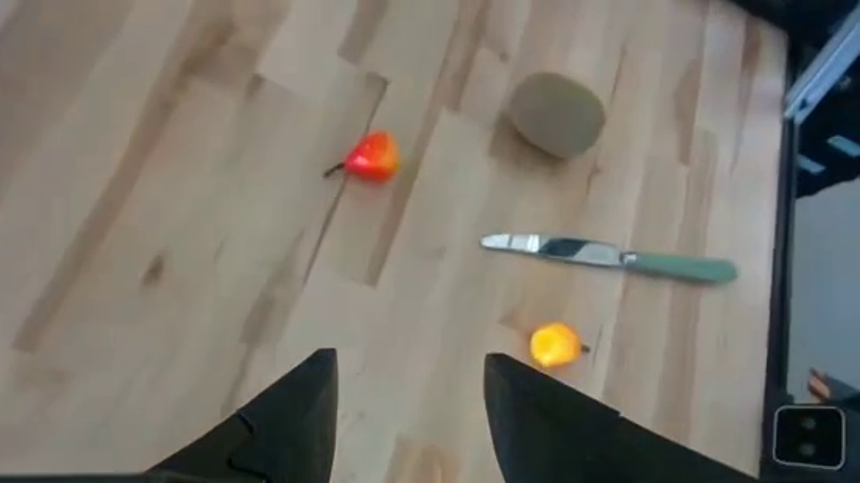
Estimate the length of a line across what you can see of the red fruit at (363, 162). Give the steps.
Physical size: about 2.9 cm
Edge pixels: (352, 149), (381, 181)
Size in the image = sqrt((381 - 352)^2 + (181 - 149)^2) = 43 px
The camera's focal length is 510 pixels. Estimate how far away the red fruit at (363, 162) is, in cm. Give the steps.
Depth = focal length * physical size / size in the image = 510 * 2.9 / 43 = 34.4 cm
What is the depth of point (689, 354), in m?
0.38
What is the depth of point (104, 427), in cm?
26.7
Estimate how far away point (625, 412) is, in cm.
35.3
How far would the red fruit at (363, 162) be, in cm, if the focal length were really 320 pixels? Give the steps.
Depth = focal length * physical size / size in the image = 320 * 2.9 / 43 = 21.6 cm
